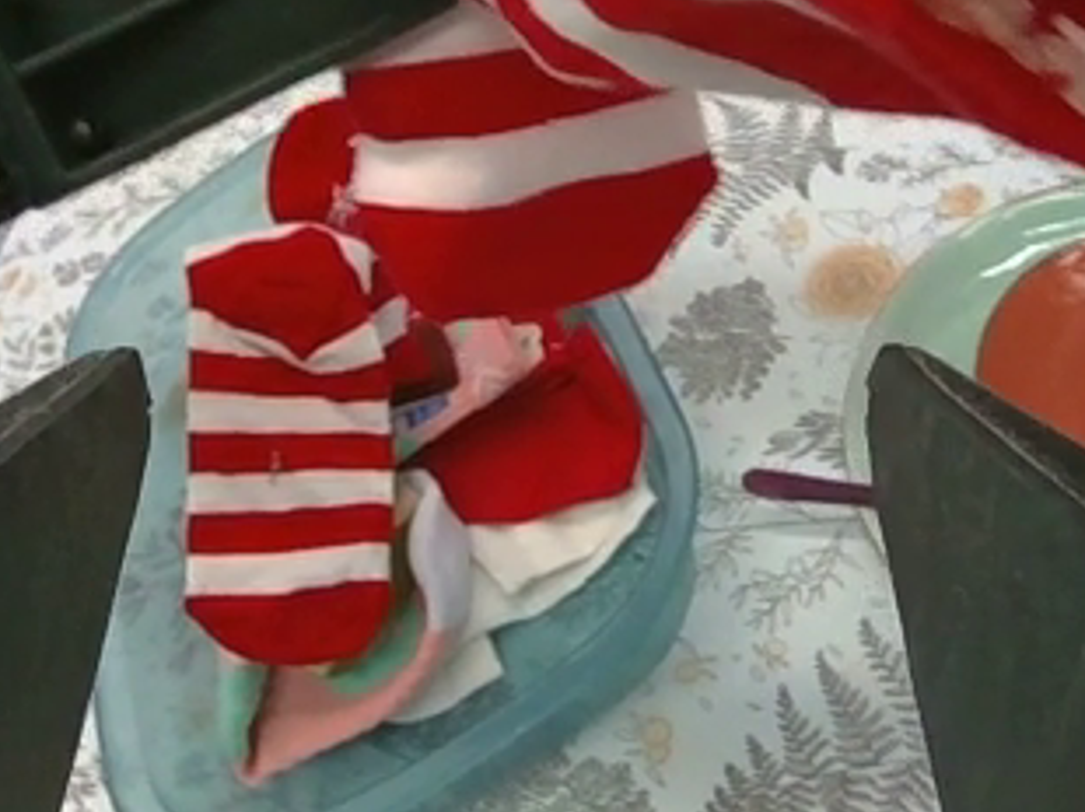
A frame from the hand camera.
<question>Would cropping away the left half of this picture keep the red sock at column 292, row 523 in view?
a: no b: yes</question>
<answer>a</answer>
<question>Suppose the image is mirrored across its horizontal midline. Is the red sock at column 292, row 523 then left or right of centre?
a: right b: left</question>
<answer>b</answer>
